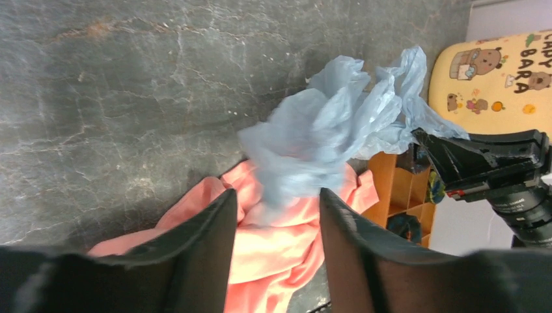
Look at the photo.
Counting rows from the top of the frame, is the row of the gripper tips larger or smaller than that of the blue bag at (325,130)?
larger
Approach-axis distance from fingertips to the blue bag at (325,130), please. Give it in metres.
0.111 m
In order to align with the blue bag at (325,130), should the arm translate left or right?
right
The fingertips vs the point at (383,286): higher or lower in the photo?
higher
